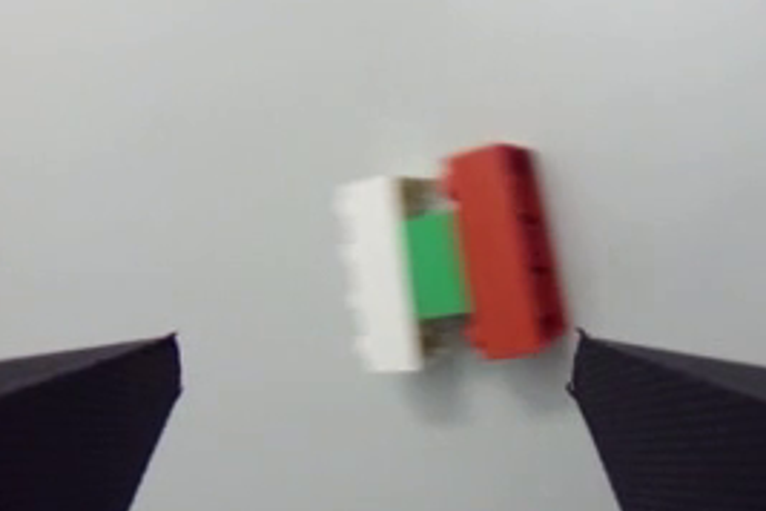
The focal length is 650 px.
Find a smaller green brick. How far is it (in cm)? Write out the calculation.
Pixel: (437, 265)
Edges: (426, 213), (444, 318)
Apparent size = √((444 − 426)² + (318 − 213)²) = 107 px
Actual size ≈ 3.3 cm
Distance = focal length × actual size ÷ apparent size = 650 × 3.3 ÷ 107 = 20.0 cm
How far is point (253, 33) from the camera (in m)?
0.28
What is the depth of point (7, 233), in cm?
41.1
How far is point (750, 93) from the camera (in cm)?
17.6
